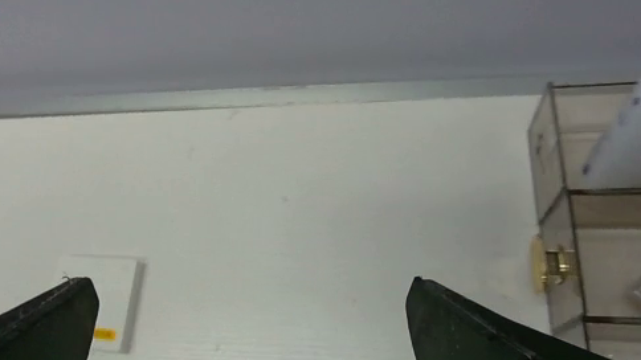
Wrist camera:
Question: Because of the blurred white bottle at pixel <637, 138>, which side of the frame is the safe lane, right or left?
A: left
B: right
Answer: A

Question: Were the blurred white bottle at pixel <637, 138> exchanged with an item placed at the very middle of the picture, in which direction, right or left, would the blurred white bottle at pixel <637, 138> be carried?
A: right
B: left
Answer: B

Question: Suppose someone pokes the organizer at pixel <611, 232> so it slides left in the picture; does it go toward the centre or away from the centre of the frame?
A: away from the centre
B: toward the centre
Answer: B

